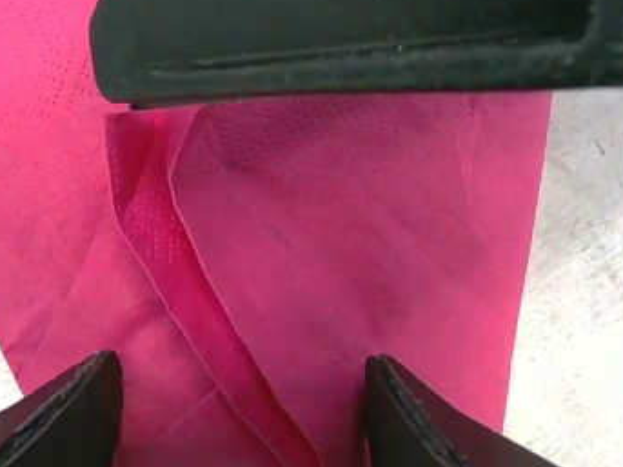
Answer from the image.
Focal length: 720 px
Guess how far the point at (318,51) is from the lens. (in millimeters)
86 millimeters

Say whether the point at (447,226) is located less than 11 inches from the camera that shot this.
yes

